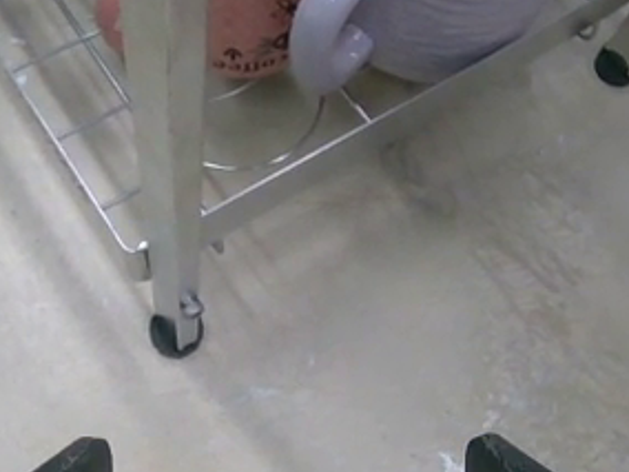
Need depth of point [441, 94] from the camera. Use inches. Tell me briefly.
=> Maybe 14.3 inches.
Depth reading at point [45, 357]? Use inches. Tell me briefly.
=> 14.6 inches from the camera.
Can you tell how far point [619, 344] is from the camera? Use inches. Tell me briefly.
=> Around 15.8 inches.
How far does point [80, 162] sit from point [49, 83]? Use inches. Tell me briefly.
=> My estimate is 1.8 inches.
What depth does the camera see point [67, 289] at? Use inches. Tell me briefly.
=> 15.1 inches from the camera.
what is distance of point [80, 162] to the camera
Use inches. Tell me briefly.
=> Point [80, 162] sits about 16.1 inches away.
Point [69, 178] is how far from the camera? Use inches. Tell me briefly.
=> Estimated at 16.0 inches.
